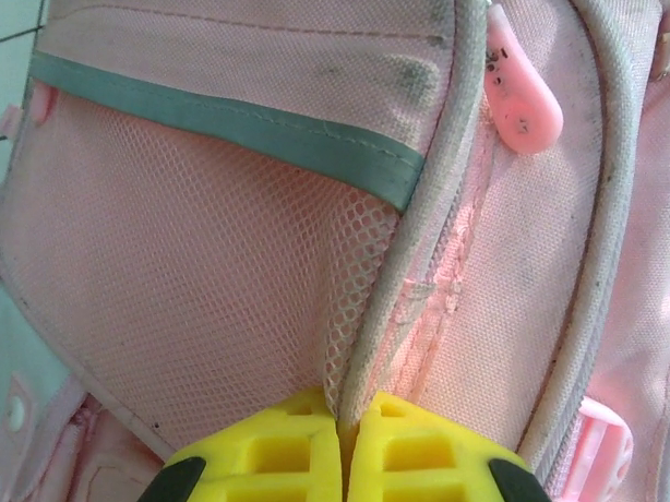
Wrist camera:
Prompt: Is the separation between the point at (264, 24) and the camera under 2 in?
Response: No

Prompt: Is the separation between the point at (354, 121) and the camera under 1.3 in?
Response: No

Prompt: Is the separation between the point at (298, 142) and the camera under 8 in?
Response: Yes

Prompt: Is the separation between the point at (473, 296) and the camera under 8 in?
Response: Yes

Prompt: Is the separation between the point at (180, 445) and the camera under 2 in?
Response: No

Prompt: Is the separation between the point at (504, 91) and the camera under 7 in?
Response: Yes

